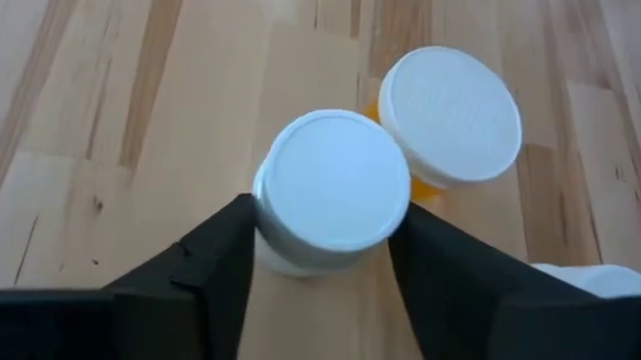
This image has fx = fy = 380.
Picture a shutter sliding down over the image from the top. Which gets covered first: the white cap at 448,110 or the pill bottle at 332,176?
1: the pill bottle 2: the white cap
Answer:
2
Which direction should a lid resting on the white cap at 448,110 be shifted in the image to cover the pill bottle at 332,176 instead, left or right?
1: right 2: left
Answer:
2
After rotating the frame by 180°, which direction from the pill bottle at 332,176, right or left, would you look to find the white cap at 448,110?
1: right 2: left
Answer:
2
